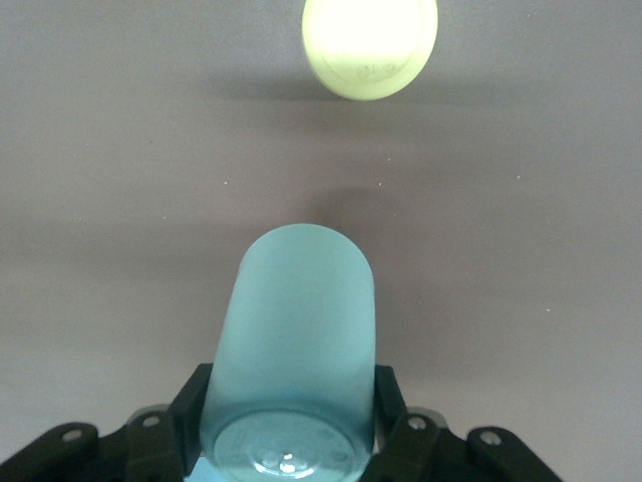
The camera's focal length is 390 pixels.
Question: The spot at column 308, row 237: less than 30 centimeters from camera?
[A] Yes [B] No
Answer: [A] Yes

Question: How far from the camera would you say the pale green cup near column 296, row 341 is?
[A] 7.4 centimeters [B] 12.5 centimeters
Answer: [B] 12.5 centimeters

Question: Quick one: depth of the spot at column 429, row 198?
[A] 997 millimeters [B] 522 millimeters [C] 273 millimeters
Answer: [C] 273 millimeters

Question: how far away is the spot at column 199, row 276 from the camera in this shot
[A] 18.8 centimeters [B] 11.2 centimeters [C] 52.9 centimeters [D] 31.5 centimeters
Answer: [D] 31.5 centimeters

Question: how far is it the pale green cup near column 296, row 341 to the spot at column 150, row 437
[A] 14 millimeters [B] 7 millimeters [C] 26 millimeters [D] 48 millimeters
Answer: [D] 48 millimeters

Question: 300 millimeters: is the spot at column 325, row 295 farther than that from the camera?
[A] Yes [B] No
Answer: [B] No

